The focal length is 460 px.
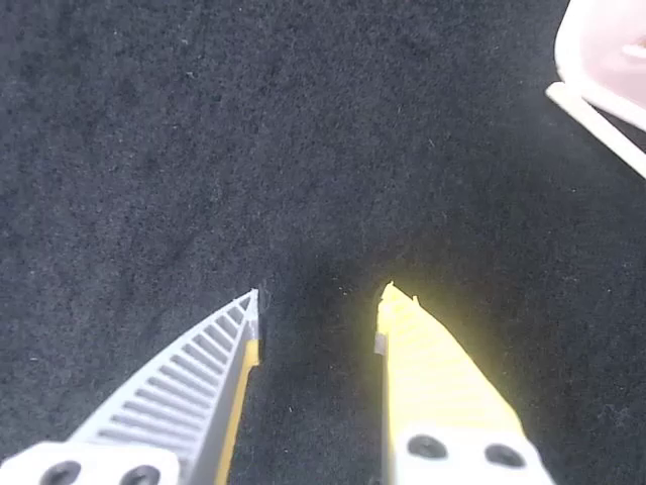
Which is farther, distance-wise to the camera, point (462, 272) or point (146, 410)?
point (462, 272)

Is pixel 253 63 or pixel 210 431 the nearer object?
pixel 210 431

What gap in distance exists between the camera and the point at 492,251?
0.163m

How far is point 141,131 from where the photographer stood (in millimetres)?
149

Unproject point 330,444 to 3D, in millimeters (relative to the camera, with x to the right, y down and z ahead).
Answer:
(7, 71, 158)

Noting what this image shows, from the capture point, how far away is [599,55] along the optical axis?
0.165 meters

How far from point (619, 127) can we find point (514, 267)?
0.065 meters

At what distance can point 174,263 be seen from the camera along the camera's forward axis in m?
0.150

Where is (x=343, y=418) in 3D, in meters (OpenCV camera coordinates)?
(0.011, 0.063, 0.158)

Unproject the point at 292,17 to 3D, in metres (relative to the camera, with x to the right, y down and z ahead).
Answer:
(-0.006, -0.073, 0.155)

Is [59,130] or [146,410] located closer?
[146,410]

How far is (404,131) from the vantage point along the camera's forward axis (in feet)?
0.524

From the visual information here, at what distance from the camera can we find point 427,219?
0.161 metres

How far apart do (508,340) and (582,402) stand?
0.038m

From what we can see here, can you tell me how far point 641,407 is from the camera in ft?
0.563

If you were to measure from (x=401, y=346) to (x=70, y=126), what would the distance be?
0.398ft

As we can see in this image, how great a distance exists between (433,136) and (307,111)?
45 mm

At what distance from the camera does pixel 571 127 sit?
16.6 cm

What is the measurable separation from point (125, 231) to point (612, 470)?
195 mm

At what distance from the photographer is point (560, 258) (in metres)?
0.167
